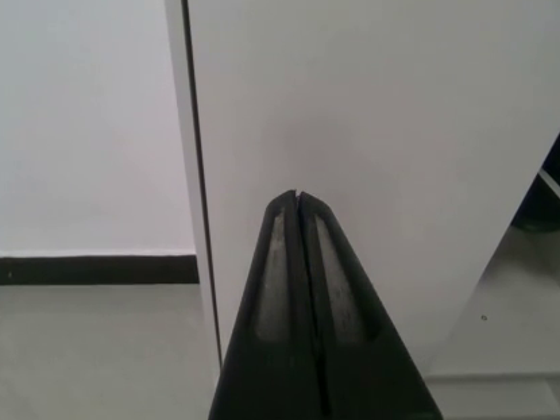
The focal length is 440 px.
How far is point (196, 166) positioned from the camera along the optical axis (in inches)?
11.74

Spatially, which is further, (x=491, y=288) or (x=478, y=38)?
(x=491, y=288)

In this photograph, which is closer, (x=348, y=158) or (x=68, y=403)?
(x=348, y=158)

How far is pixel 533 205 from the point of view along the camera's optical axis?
0.47 metres

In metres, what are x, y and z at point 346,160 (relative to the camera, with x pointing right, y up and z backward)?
(0.046, 0.035, -0.318)

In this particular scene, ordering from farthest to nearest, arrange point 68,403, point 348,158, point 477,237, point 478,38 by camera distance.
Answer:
point 68,403 → point 477,237 → point 348,158 → point 478,38

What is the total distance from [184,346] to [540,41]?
0.67 metres

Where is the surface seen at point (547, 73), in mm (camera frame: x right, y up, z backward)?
(168, 86, -289)

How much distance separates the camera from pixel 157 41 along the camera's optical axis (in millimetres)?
549

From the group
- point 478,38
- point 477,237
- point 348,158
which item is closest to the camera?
point 478,38

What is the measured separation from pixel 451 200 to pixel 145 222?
537mm

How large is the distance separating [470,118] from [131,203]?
1.830 feet

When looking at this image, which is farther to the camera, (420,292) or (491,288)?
(491,288)

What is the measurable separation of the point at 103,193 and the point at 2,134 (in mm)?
163

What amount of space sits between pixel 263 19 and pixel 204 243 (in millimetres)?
174

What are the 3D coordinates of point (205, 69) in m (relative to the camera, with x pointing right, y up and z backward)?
(-0.044, 0.082, -0.262)

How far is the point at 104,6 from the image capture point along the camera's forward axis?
520mm

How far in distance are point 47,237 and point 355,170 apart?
25.16 inches

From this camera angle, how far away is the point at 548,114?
12.18 inches

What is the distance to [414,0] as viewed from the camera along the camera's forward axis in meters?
0.25

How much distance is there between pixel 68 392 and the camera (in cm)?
68.3

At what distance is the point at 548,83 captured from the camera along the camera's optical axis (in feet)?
0.96

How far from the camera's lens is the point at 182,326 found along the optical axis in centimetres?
77.7
